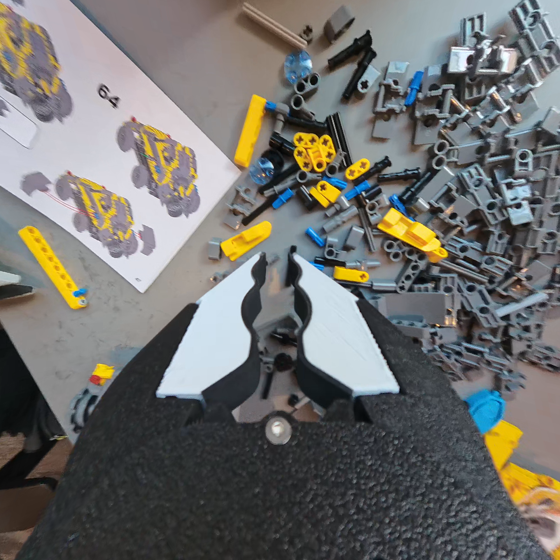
Prompt: Of the point at (543, 388) and the point at (372, 198), which lies nearer to the camera?
Response: point at (372, 198)

Prompt: When you look at this photo, can you tell me which of the two, the point at (113, 534) or the point at (412, 16), is positioned farther away from the camera that took it?
Response: point at (412, 16)

Prompt: Less than 8 cm from the camera: is that where the point at (320, 237) is?
Response: no

Prompt: What's the z-distance of the point at (199, 27) from the camera? Use centimetres. Roughly is fine. Number only.
Response: 14

Prompt: How far back from the lens is the point at (43, 99)? Use centimetres. Roughly is fine. Number only.
Response: 15

Prompt: Report the point-to-point distance between the point at (113, 534) and the point at (199, 27). Use centimetres. Roughly is fine. Number only.
Response: 22

